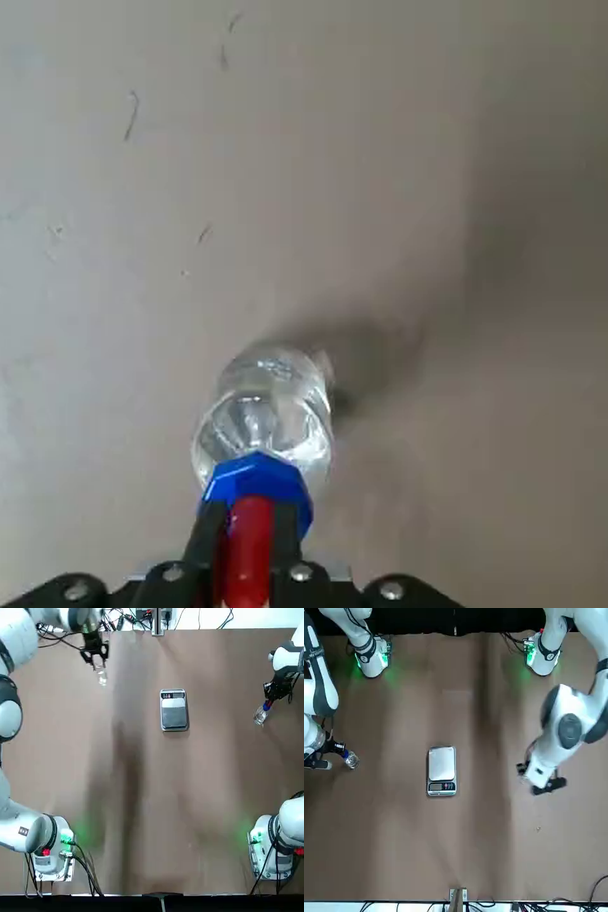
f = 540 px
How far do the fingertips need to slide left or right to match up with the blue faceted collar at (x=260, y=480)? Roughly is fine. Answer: 2 mm right
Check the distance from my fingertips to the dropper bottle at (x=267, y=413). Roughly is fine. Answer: Approx. 58 mm
